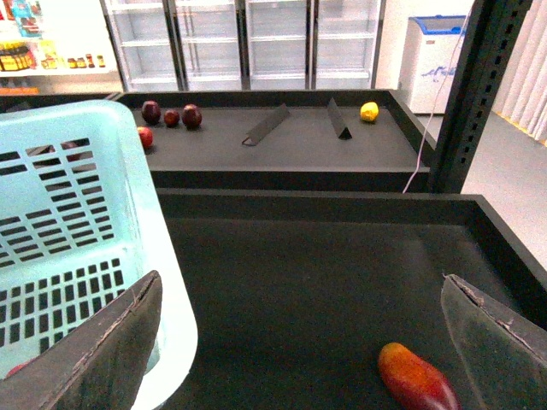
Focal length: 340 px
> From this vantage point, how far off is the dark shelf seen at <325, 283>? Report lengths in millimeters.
642
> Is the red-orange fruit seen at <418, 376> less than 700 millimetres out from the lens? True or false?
True.
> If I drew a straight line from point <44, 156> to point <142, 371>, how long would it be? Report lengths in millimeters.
323
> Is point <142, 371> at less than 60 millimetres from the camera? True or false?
False.
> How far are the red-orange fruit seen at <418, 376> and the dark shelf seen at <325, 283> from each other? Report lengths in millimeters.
238
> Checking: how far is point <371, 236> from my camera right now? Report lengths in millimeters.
753
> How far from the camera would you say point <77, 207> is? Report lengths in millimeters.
385
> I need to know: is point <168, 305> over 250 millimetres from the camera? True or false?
False.
